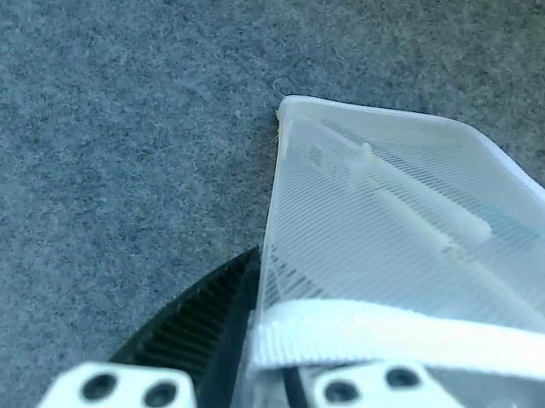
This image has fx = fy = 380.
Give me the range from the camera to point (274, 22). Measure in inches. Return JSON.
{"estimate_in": 10.8}
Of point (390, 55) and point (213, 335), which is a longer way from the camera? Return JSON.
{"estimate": "point (390, 55)"}
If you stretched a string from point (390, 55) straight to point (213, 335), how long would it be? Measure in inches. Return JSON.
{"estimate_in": 9.7}
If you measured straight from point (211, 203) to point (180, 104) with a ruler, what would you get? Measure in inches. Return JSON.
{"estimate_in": 2.9}
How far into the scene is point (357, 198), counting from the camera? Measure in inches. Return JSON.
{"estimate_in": 9.9}
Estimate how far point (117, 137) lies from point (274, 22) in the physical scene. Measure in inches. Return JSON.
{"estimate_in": 5.4}
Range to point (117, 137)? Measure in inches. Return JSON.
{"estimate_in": 10.3}
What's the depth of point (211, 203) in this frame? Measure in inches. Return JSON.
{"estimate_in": 10.2}
